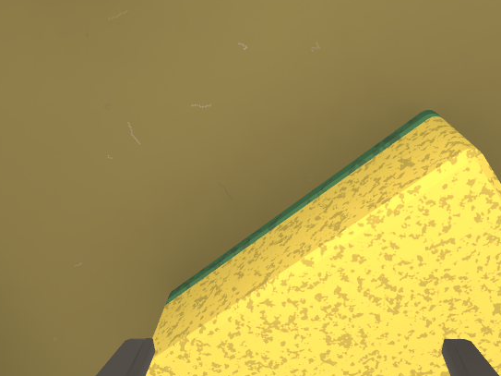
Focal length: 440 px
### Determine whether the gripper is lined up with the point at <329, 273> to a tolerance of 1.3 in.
yes

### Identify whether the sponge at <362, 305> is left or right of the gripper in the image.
right

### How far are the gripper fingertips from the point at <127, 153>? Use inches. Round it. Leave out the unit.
3

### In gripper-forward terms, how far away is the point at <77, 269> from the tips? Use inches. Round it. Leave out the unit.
2

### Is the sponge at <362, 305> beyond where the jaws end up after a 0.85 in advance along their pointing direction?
no

